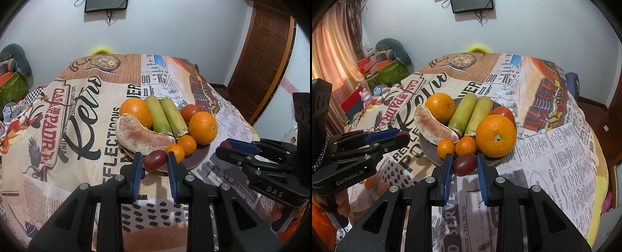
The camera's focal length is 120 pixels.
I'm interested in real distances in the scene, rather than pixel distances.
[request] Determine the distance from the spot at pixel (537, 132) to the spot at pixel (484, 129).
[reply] about 12.9 centimetres
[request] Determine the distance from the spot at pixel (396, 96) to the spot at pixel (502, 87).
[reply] about 35.1 centimetres
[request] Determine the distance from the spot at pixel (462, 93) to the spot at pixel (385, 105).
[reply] about 26.0 centimetres
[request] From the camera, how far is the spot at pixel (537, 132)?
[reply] about 21.0 centimetres
